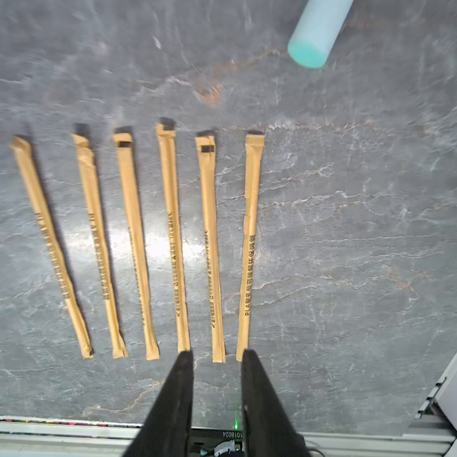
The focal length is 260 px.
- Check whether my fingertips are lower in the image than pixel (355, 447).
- No.
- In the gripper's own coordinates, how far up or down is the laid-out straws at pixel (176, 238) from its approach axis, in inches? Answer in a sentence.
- The up/down move of the end effector in its own frame that lines it up with the laid-out straws at pixel (176, 238) is 1.1 inches down.
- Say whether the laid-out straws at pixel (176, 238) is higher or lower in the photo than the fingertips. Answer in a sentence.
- In the photo, the laid-out straws at pixel (176, 238) appears higher than the fingertips.
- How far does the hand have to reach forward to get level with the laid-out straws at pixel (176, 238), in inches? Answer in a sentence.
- Measured along the approach axis, the fingertips are short of the laid-out straws at pixel (176, 238) by 5.5 inches.
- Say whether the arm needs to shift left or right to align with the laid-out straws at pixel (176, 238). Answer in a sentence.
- With respect to the fingers, the laid-out straws at pixel (176, 238) is located on the left.
